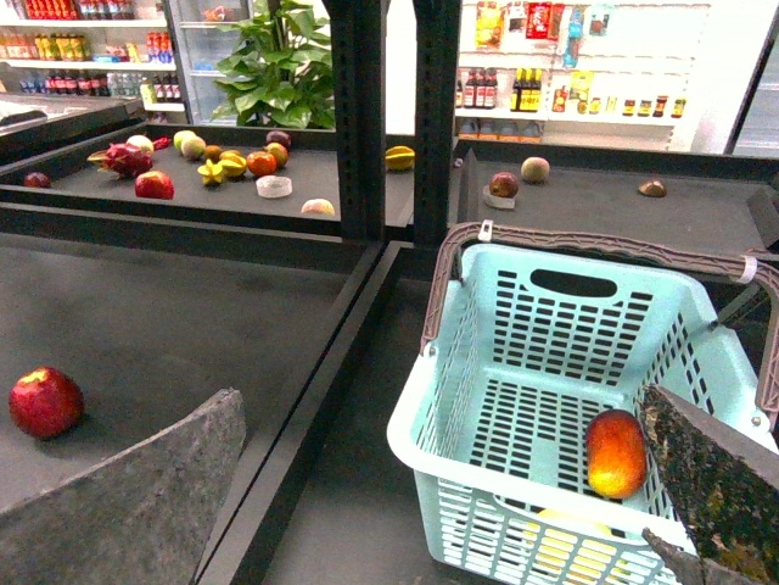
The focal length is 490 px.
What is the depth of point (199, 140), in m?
1.680
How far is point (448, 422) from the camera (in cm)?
54.7
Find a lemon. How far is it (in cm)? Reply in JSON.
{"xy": [569, 536], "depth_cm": 36.1}
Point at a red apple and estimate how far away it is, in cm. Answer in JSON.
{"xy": [48, 404], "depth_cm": 60.6}
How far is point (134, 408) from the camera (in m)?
0.673
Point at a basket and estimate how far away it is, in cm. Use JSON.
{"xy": [511, 306], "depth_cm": 67.2}
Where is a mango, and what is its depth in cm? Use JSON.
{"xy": [617, 452], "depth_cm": 53.3}
